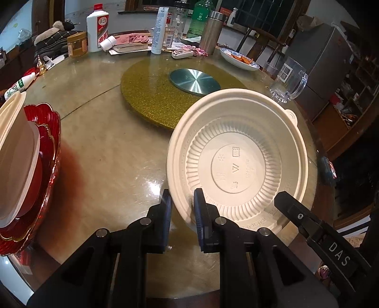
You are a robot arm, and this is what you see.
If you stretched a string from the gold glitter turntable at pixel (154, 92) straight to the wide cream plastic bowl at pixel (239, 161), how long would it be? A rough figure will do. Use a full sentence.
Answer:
The segment joining the gold glitter turntable at pixel (154, 92) and the wide cream plastic bowl at pixel (239, 161) has a length of 198 millimeters.
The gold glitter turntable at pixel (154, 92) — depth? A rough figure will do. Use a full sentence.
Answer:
The range from the camera to the gold glitter turntable at pixel (154, 92) is 255 millimeters.
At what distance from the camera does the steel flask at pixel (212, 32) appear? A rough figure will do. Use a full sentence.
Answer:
From the lens, the steel flask at pixel (212, 32) is about 385 millimeters away.
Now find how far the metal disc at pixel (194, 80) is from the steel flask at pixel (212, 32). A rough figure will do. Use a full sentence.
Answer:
The straight-line distance between the steel flask at pixel (212, 32) and the metal disc at pixel (194, 80) is 306 millimeters.
